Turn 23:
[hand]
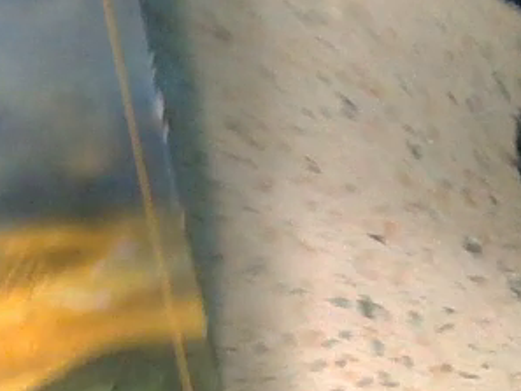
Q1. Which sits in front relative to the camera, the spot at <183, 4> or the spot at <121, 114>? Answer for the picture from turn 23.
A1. The spot at <121, 114>.

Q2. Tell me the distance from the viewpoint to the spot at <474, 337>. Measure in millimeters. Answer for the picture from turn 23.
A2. 151 mm.

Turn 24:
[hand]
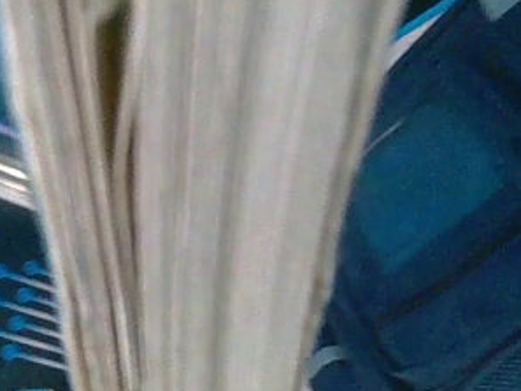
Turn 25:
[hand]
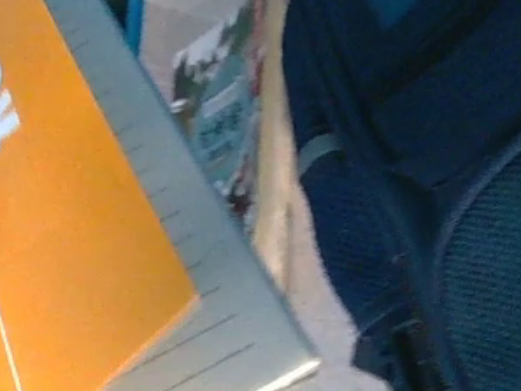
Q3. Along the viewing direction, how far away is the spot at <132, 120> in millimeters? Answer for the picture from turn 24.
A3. 47 mm.

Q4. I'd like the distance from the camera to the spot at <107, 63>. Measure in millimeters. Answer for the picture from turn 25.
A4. 159 mm.

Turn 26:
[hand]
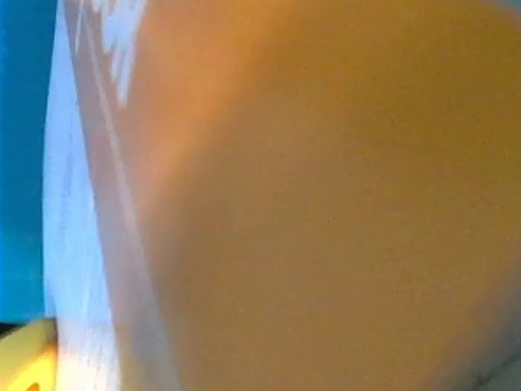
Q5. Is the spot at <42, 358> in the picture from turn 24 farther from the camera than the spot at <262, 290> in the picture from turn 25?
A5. Yes.

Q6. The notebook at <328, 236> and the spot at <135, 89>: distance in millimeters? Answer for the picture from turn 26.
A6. 51 mm.

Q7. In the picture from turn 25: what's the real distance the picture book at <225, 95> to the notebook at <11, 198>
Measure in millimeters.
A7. 376 mm.

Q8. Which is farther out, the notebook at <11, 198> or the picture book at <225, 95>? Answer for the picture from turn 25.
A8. The picture book.

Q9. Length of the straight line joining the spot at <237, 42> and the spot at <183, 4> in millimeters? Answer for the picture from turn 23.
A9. 18 mm.

